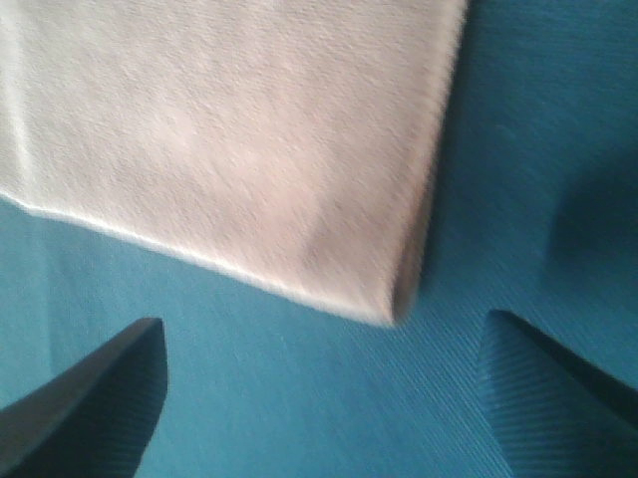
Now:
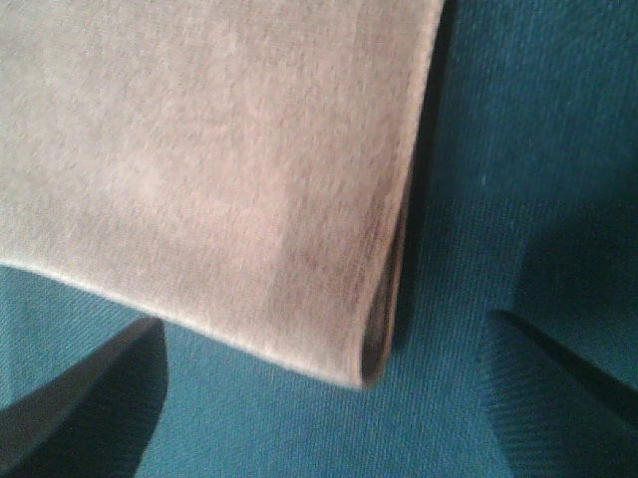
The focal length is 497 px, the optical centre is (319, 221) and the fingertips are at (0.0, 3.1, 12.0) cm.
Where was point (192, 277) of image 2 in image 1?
[228, 223]
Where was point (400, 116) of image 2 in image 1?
[432, 69]
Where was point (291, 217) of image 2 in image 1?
[324, 167]
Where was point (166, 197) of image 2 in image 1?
[201, 148]
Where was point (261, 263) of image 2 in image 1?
[294, 210]
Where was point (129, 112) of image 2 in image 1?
[162, 64]
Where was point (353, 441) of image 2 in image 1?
[379, 378]
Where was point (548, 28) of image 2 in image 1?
out of view
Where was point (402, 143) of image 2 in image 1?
[433, 96]
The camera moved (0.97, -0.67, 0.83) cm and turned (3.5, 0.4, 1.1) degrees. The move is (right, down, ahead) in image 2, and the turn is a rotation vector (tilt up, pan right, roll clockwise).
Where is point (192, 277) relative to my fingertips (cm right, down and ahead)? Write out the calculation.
Match in image 1: (228, 223)
Lens distortion: small
Without the rotation = (228, 223) rotated by (-3.5, -0.4, -1.1) degrees = (225, 255)
Parallax in x = 225 - 192 = 33 px
Pixels from centre = 225 - 319 = -94 px
Depth = (focal length * move right - pixels from centre * move ahead) / parallax = (497 * 0.97 - (-94) * 0.83) / 33 = (482.09 - (-78.02)) / 33 = 560.11 / 33 = 17.0 cm
Right of the camera = (x - centre x) * depth / focal length = (192 - 319) * 17.0 / 497 = -4.3 cm
Down from the camera = (y - centre y) * depth / focal length = (277 - 221) * 17.0 / 497 = 1.9 cm
Offset = (right, down, depth) - fingertips = (-4.3, 1.9, 17.0) - (0.0, 3.1, 12.0) = (-4.3, -1.2, 5.0) cm
Would closing now pinch that exact spot? no
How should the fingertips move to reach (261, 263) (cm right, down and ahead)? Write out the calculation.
Match in image 1: (294, 210)
Lens distortion: small
Without the rotation = (294, 210) rotated by (-3.5, -0.4, -1.1) degrees = (291, 241)
Parallax in x = 291 - 261 = 30 px
Pixels from centre = 291 - 319 = -28 px
Depth = (focal length * move right - pixels from centre * move ahead) / parallax = (497 * 0.97 - (-28) * 0.83) / 30 = (482.09 - (-23.24)) / 30 = 505.33 / 30 = 16.8 cm
Right of the camera = (x - centre x) * depth / focal length = (261 - 319) * 16.8 / 497 = -2.0 cm
Down from the camera = (y - centre y) * depth / focal length = (263 - 221) * 16.8 / 497 = 1.4 cm
Offset = (right, down, depth) - fingertips = (-2.0, 1.4, 16.8) - (0.0, 3.1, 12.0) = (-2.0, -1.7, 4.8) cm
Would closing now pinch that exact spot? no
